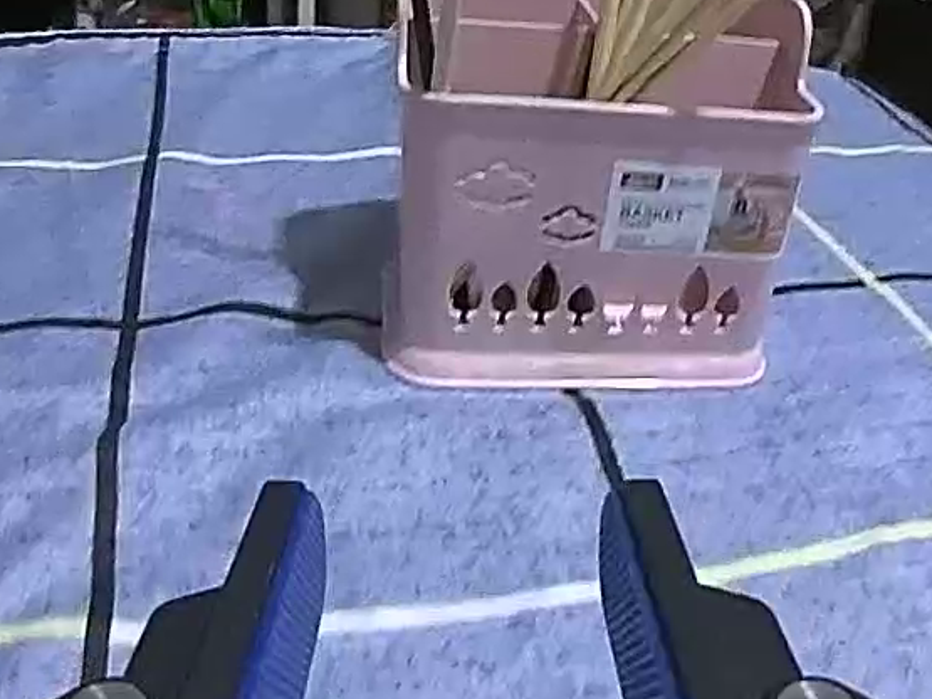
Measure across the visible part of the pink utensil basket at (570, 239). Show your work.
Actual size ≈ 13.8 cm
Edge pixels: (402, 164), (798, 181)
Size in the image = √((798 - 402)² + (181 - 164)²) = 396 px
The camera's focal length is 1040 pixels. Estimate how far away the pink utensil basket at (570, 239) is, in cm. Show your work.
Distance = focal length × actual size / size in the image = 1040 × 13.8 / 396 = 36.2 cm
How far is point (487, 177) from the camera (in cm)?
34.0
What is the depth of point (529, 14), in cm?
40.6
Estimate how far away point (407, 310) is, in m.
0.370
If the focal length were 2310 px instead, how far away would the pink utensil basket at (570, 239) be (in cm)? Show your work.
Distance = focal length × actual size / size in the image = 2310 × 13.8 / 396 = 80.5 cm
